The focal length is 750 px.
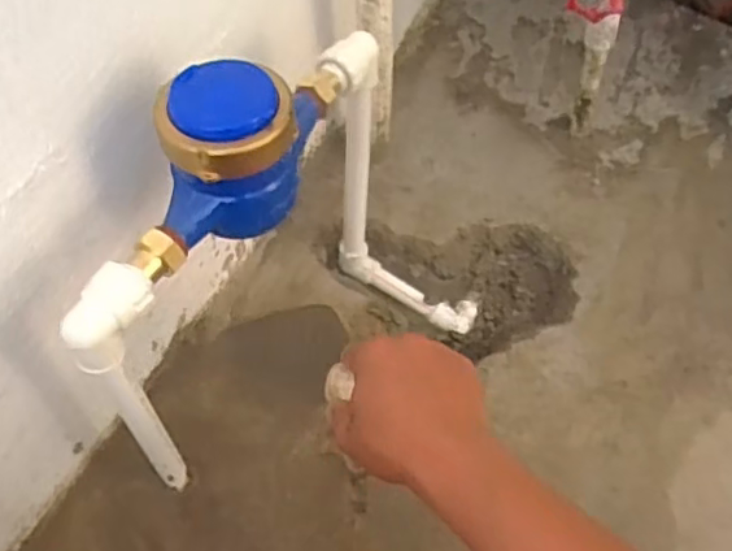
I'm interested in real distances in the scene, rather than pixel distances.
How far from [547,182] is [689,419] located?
289 millimetres

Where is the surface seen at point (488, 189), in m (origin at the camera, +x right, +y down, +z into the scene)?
(0.131, -0.092, 0.799)

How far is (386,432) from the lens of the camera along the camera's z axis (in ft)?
1.394

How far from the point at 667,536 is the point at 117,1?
552mm

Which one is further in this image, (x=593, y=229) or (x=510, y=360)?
(x=593, y=229)

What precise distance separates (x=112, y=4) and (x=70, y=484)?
1.237ft

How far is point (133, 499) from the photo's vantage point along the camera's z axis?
1.953 feet

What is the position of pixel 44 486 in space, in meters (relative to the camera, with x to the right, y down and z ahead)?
(-0.247, 0.162, 0.575)

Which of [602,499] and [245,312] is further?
[245,312]

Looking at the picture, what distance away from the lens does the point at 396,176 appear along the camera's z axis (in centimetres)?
80.1

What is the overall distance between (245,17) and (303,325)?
0.797 feet

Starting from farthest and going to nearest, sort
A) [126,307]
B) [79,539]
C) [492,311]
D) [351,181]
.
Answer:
[492,311] > [351,181] > [79,539] > [126,307]

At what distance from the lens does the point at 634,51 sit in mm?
910

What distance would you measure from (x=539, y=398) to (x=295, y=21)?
0.388 meters

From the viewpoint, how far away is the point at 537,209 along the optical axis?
0.783 m

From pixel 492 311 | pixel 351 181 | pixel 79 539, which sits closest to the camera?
pixel 79 539

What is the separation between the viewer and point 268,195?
0.467 metres

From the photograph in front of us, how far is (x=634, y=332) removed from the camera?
27.28 inches

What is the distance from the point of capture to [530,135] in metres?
0.842

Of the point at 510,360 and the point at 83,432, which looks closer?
the point at 83,432

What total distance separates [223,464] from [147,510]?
6.8cm

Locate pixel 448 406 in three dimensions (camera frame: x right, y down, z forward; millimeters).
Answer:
(47, 74, 426)

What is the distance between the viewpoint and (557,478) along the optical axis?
62.2 cm
